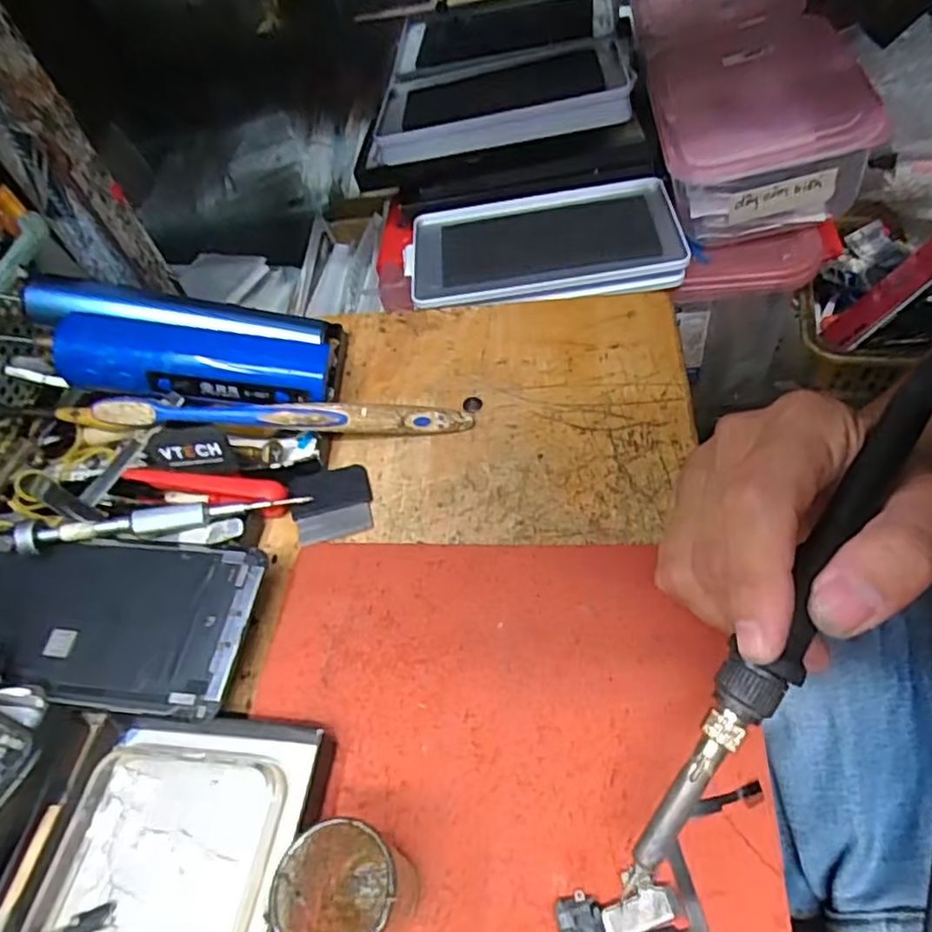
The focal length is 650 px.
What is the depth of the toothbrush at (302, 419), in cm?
33.2
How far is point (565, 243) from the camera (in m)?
0.449
